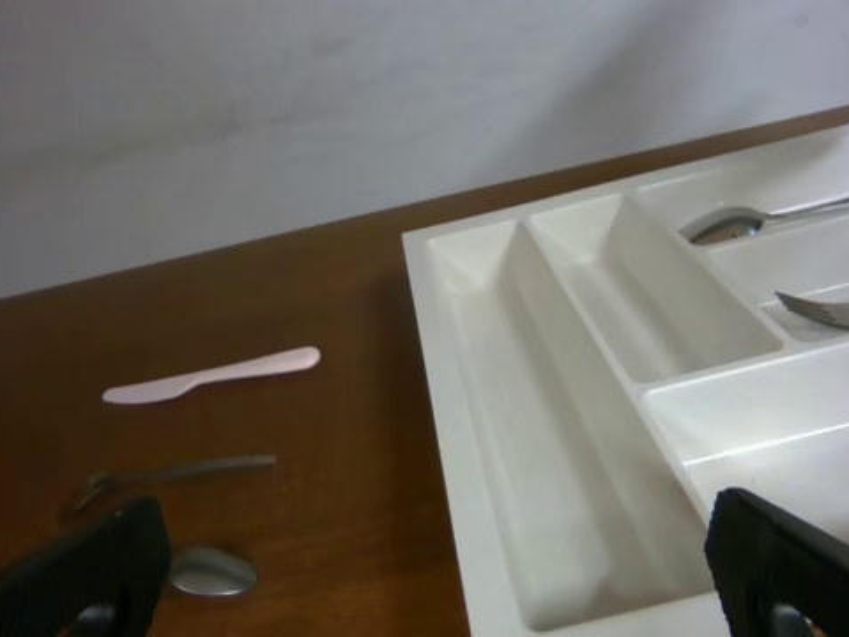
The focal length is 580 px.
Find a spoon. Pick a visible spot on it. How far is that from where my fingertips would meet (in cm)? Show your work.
Where the fingertips would meet: at (436, 522), depth ≈ 9.5 cm
Spoon: at (211, 574), depth ≈ 28.0 cm
Forward = object depth − fingertip depth = 28.0 − 9.5 = 18.5 cm
Right of the fingertips ≈ -11.2 cm
Down from the fingertips ≈ 9.1 cm
Total distance = √(forward² + right² + down²) = √(18.5² + (-11.2)² + 9.1²) = 23.5 cm
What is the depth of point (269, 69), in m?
0.530
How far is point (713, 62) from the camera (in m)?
0.560
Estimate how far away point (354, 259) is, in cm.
53.2
